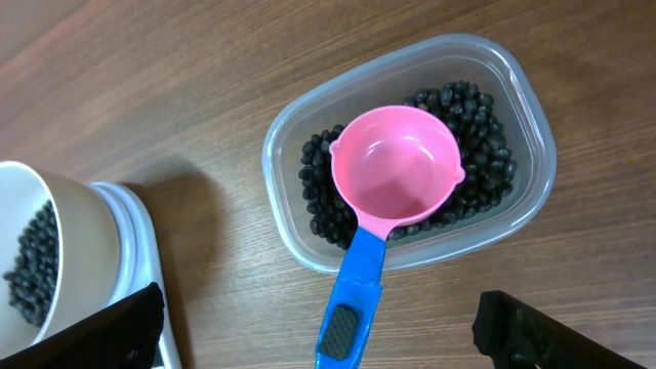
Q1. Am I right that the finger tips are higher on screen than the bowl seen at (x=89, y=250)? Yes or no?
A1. no

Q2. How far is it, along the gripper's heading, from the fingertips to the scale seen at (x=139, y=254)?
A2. 7.5 inches

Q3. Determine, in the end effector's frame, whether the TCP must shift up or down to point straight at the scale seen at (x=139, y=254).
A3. down

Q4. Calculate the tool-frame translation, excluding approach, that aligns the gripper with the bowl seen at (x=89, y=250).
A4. 7.6 inches to the left, then 3.5 inches down

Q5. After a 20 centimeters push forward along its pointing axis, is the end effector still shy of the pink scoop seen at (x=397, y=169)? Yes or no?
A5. no

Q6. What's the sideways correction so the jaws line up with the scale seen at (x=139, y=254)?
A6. 7.1 inches to the left

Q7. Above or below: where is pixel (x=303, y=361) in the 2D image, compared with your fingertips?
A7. below

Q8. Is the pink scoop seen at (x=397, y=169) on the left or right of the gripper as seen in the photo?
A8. right

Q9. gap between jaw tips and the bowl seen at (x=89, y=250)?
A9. 10.2 inches

